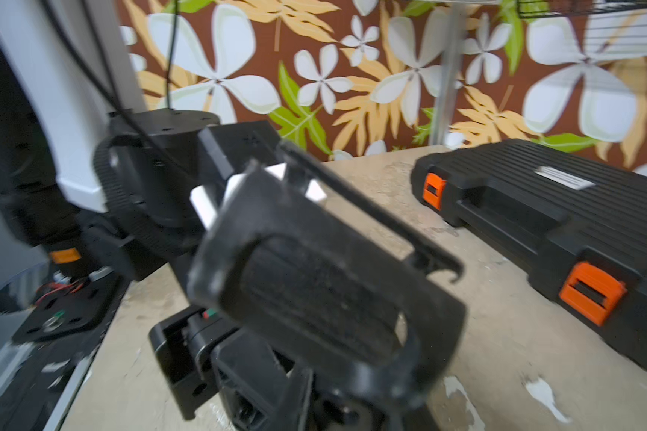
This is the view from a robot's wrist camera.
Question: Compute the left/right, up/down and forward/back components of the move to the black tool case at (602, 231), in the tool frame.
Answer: Right 27.1 centimetres, down 5.4 centimetres, forward 16.7 centimetres.

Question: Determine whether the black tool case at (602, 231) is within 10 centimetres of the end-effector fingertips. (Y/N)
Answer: N.

